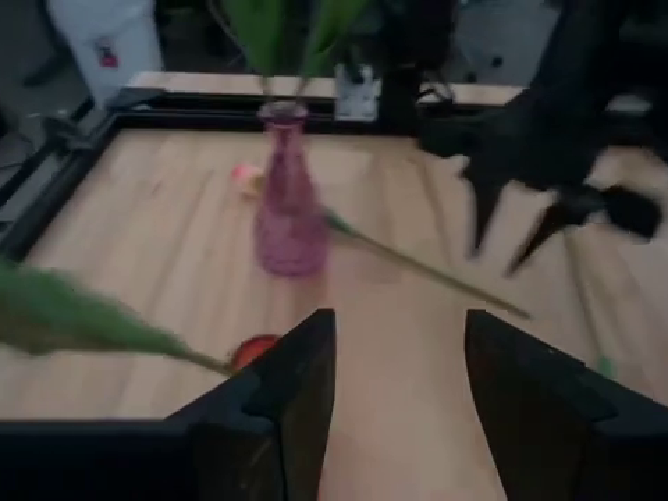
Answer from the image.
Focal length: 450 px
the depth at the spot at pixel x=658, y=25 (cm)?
23.6
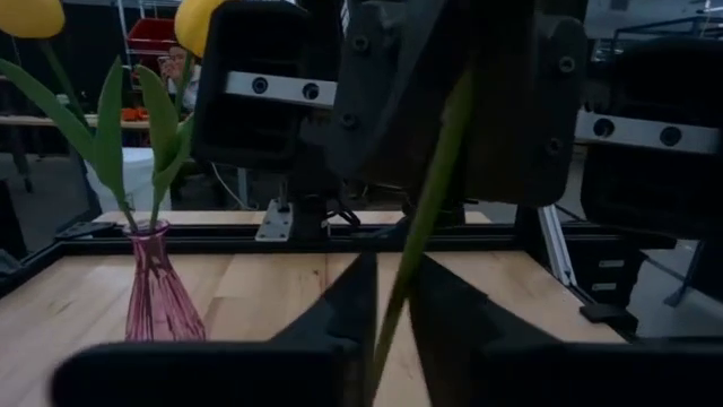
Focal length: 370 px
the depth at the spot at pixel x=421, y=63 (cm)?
7.7
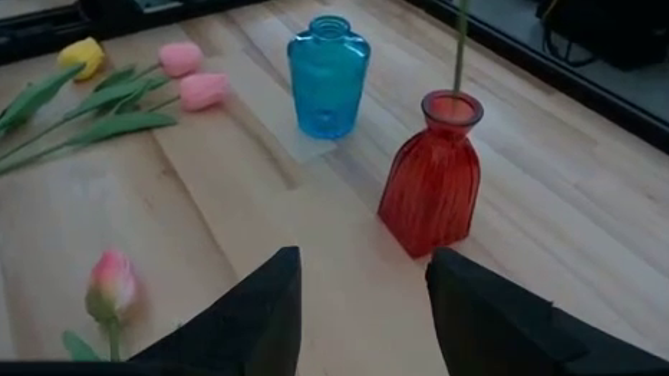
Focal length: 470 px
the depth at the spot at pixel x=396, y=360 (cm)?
28.0
